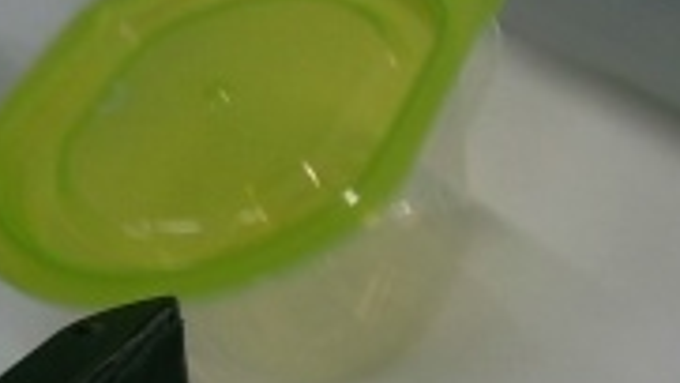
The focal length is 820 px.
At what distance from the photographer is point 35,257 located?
0.158 metres

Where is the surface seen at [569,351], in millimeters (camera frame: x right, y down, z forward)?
(50, 35, 172)

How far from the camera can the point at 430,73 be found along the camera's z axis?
0.152 metres

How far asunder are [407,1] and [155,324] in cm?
10.5

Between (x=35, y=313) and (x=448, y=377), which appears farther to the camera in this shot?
(x=35, y=313)

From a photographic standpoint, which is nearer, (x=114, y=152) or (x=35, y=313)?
(x=114, y=152)

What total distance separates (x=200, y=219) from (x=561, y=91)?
116mm

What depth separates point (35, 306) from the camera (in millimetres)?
243

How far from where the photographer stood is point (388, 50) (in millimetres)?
165

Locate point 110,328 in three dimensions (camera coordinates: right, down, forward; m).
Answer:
(-0.022, 0.014, 0.086)

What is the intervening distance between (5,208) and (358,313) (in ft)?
0.257

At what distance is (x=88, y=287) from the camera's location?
0.487 ft

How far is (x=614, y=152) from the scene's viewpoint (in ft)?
0.667

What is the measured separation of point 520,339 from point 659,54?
9.5 cm

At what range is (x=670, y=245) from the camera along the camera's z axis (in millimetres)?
180

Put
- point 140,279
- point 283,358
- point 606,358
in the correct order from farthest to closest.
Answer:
point 283,358
point 606,358
point 140,279

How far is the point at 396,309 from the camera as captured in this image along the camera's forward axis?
0.646 ft

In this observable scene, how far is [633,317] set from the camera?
17.2cm

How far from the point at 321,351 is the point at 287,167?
0.061 meters

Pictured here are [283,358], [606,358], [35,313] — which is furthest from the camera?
[35,313]

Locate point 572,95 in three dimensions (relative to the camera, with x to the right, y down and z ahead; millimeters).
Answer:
(64, -27, 221)

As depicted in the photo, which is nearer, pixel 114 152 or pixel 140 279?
pixel 140 279
